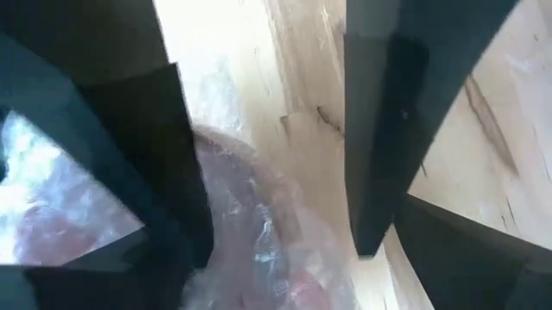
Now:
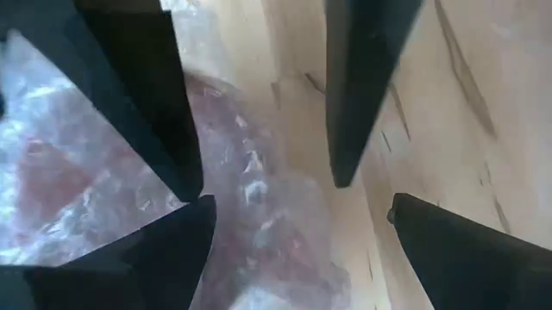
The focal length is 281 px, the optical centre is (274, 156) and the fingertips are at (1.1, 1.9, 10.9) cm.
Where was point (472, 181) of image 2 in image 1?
[493, 215]
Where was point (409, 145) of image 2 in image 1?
[426, 183]
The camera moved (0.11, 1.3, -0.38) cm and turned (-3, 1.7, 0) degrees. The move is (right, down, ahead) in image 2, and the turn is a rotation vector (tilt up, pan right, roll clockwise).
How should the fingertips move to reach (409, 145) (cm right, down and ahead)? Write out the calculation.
Match in image 1: (426, 183)
Lens distortion: small
With the camera's turn undone = (426, 183) rotated by (3, -1.7, 0) degrees = (415, 168)
Shift in y = 168 - 145 = 23 px
Pixels from centre = 168 - 156 = 12 px
Depth = (focal length * move down - pixels from centre * move ahead) / shift = (281 * 1.3 - 12 * (-0.38)) / 23 = (365.3 - (-4.56)) / 23 = 369.86 / 23 = 16.1 cm
Right of the camera = (x - centre x) * depth / focal length = (409 - 274) * 16.1 / 281 = 7.7 cm
Down from the camera = (y - centre y) * depth / focal length = (145 - 156) * 16.1 / 281 = -0.6 cm
Offset = (right, down, depth) - fingertips = (7.7, -0.6, 16.1) - (1.1, 1.9, 10.9) = (6.6, -2.5, 5.2) cm
Would the fingertips close on that exact spot? no
